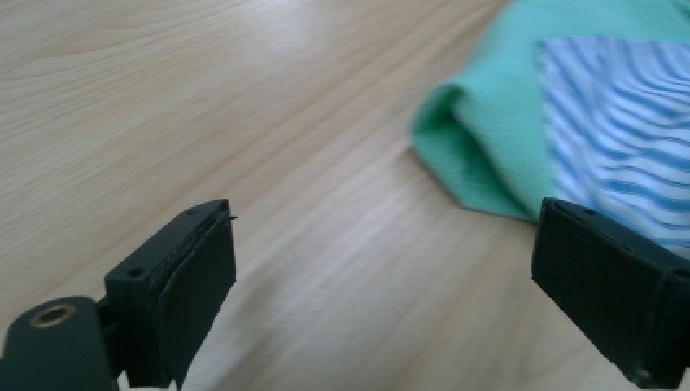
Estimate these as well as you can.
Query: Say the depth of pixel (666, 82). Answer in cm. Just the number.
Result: 16.3
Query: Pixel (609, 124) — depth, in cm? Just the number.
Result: 15.1
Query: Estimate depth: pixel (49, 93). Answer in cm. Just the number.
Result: 15.6
